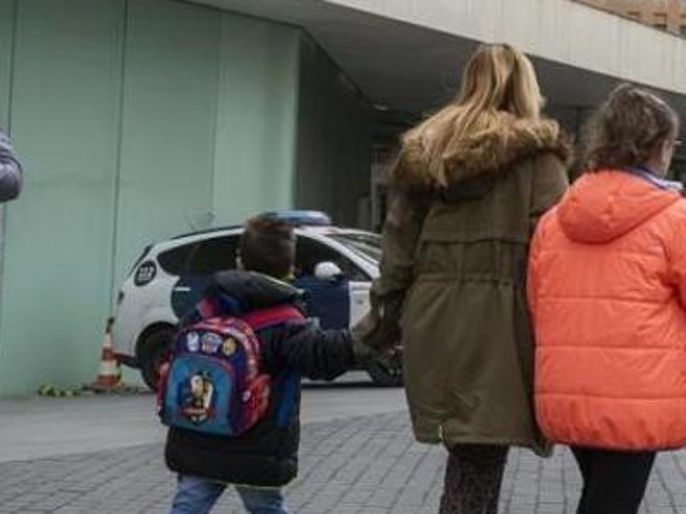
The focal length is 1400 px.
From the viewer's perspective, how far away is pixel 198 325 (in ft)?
16.4

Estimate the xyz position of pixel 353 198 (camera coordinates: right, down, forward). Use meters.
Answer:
(0.19, -1.06, 25.63)

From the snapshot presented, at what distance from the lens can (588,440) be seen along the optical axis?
4050mm

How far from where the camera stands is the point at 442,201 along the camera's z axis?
178 inches

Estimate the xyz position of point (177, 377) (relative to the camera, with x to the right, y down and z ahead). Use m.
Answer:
(-0.56, 0.42, 4.92)

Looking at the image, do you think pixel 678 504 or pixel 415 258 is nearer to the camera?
pixel 415 258

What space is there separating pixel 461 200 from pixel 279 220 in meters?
0.89

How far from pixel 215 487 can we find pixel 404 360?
94cm

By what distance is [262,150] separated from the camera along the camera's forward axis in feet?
56.9

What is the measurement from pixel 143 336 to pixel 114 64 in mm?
3309

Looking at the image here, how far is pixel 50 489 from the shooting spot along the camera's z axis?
307 inches

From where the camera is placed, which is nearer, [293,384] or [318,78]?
[293,384]

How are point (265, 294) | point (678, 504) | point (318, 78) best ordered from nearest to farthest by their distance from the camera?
point (265, 294)
point (678, 504)
point (318, 78)

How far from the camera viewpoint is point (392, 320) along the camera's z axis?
4.66 m

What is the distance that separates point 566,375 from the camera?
13.5ft

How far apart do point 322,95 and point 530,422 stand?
1658cm

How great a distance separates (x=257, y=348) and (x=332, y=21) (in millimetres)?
13044

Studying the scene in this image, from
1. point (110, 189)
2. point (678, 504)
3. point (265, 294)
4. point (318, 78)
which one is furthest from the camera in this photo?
point (318, 78)

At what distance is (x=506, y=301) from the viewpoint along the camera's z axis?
4.38m

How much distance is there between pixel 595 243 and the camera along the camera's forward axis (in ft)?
13.5

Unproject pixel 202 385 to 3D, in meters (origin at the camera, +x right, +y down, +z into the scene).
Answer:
(-0.48, 0.44, 4.86)

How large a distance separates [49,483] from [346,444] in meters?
2.50
